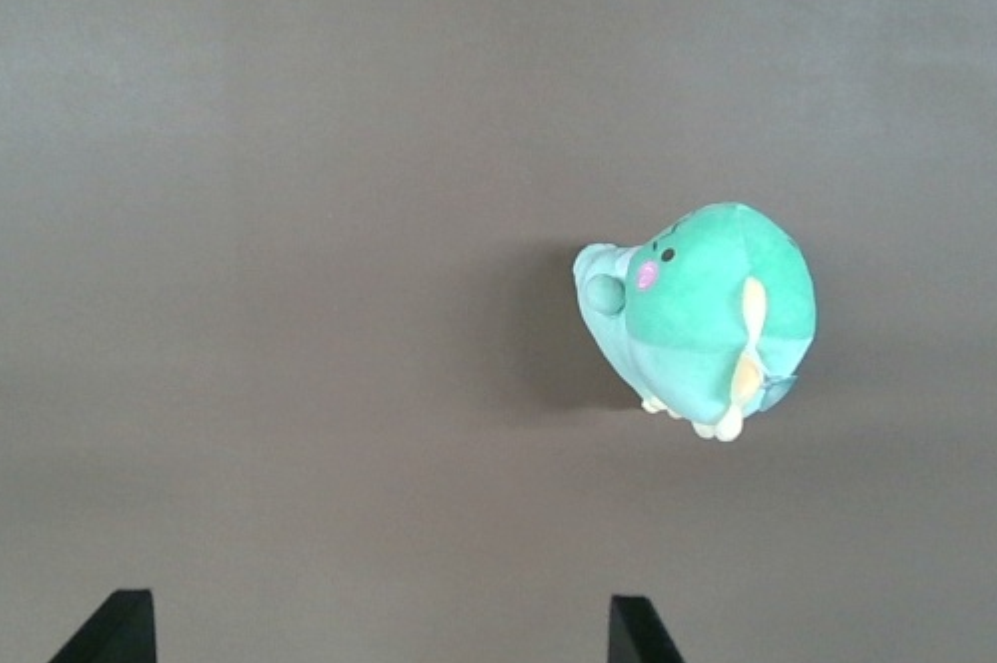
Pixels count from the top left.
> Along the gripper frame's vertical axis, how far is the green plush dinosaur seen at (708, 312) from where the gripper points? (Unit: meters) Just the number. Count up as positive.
0.041
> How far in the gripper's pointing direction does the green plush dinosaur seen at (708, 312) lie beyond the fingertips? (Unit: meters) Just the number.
0.252
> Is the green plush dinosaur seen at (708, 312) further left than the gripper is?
no
